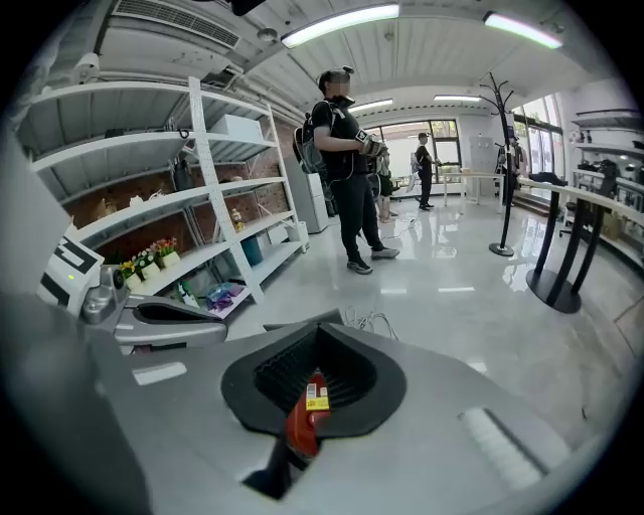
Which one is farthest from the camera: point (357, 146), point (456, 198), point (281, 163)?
point (456, 198)

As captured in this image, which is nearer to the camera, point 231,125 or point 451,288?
point 451,288

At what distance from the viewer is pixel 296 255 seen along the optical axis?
2014mm

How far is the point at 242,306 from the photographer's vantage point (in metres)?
1.21

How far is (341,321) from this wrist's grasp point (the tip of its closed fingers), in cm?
38.4

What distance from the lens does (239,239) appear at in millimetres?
1079

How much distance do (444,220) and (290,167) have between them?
8.807 feet

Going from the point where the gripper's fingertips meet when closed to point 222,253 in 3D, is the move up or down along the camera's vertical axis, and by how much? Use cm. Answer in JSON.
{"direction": "up", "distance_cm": 8.0}

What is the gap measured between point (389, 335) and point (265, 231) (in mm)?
2001

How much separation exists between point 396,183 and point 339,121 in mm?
4347

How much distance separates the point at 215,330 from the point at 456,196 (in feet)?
19.69

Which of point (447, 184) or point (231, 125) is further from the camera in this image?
point (447, 184)

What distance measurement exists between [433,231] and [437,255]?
0.71 metres

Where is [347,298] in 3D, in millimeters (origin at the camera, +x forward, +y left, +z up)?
(1055, -195, -297)

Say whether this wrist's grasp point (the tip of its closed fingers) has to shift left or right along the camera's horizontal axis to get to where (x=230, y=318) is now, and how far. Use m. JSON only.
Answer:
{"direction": "left", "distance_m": 0.717}

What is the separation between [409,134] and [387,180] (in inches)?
128.16

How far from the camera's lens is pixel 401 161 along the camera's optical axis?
3939 millimetres

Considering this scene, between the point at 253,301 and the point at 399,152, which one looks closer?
the point at 253,301

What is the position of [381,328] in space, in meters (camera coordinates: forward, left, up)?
(0.755, -0.336, -0.393)

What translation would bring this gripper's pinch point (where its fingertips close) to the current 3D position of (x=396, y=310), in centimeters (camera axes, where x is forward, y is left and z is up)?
(73.7, -47.4, -27.5)

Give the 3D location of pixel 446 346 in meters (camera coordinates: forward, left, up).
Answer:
(0.544, -0.605, -0.432)

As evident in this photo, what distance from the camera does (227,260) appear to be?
1372mm

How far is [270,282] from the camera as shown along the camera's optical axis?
151.0cm

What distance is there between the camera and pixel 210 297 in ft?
3.08

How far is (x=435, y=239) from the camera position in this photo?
1.54 meters

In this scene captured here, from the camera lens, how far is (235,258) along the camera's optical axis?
1037 millimetres

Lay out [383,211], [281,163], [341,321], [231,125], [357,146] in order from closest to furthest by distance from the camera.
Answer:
[341,321] → [357,146] → [231,125] → [281,163] → [383,211]
